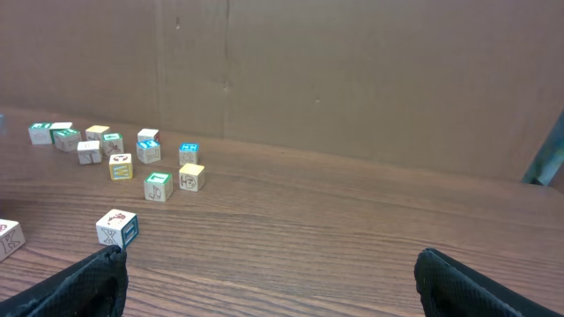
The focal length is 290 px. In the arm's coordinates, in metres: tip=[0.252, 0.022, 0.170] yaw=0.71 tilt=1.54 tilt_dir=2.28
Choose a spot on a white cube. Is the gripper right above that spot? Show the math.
White cube: pixel (190, 174)
Where the gripper would land: below the picture
Offset right in the picture ≈ -0.120 m
Offset up in the picture ≈ 0.306 m
Picture right, in the arm's axes = (cos(yaw), sin(yaw)) = (cos(0.71), sin(0.71)) = (0.758, 0.652)
Picture up, in the arm's axes = (-sin(yaw), cos(yaw)) = (-0.652, 0.758)
Move = offset right × picture right + offset up × picture up = -0.120 × (0.758, 0.652) + 0.306 × (-0.652, 0.758) = (-0.290, 0.154) m
Goal = tip + move = (0.252, 0.022) + (-0.290, 0.154) = (-0.038, 0.176) m
Distance to move = √((-0.290)² + 0.154²) = 0.328 m
Lined up (within 0.02 m)? 0.328 ≥ 0.02, so no
